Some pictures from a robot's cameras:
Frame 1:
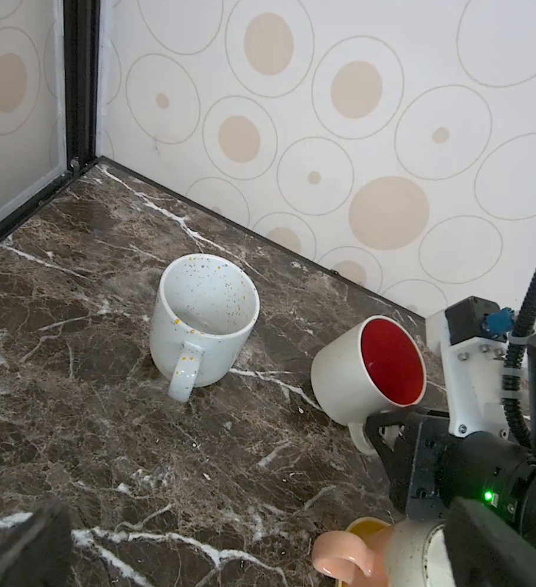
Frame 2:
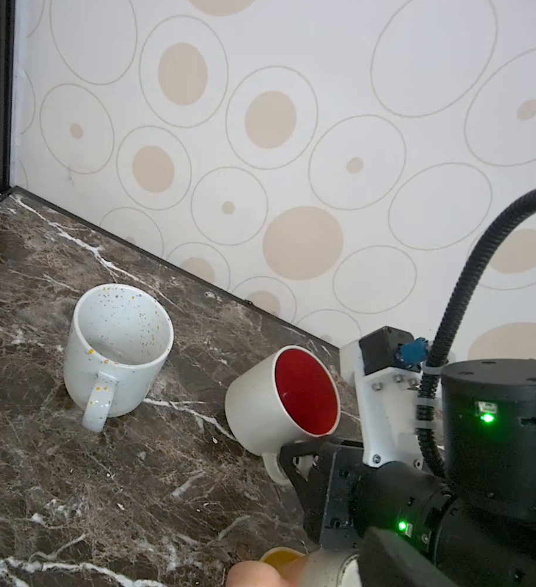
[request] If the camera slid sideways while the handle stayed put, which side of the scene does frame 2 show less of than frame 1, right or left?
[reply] left
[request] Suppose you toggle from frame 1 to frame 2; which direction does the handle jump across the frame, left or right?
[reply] left
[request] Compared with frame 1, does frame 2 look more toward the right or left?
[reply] right
